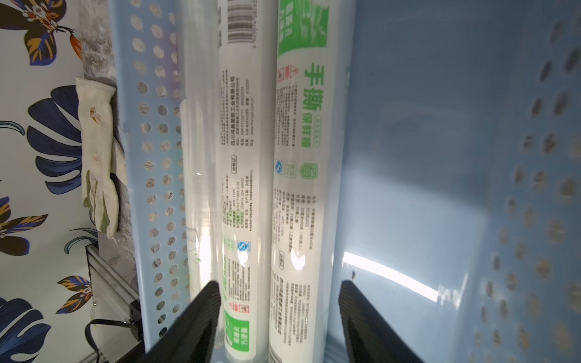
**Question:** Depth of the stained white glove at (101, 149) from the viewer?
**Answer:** 33.8 centimeters.

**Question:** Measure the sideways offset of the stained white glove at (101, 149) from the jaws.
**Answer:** Left: 30.2 centimeters.

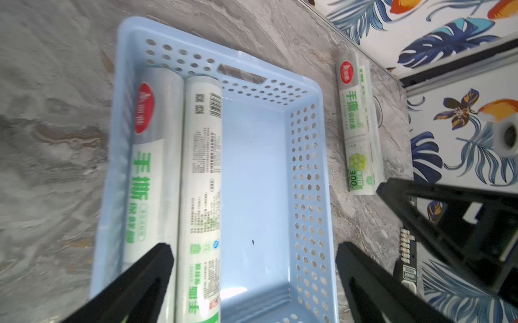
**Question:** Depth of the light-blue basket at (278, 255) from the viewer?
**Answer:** 29.1 centimeters.

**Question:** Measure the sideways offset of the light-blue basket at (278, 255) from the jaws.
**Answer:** Right: 3.7 centimeters.

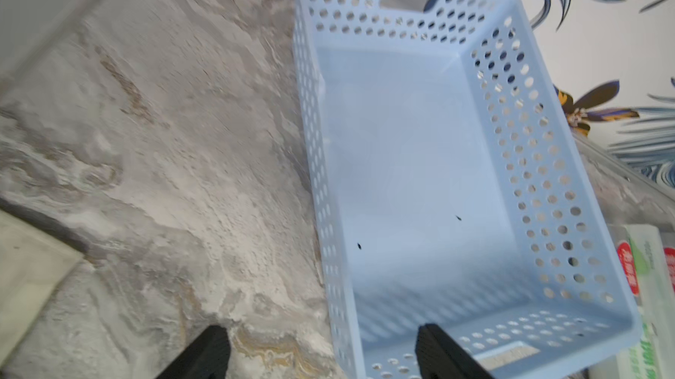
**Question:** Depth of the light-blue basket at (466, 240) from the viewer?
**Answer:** 28.0 centimeters.

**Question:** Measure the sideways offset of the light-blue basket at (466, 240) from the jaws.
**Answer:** Right: 15.8 centimeters.

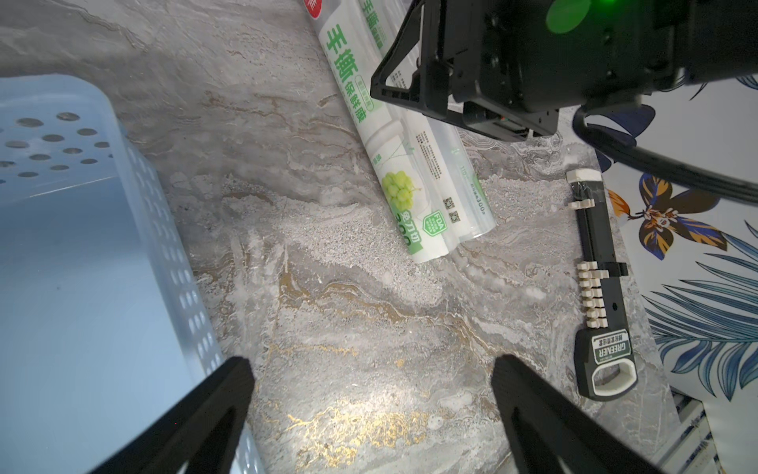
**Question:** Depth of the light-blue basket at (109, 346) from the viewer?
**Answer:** 17.9 centimeters.

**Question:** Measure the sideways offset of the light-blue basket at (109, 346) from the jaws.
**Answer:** Left: 17.8 centimeters.

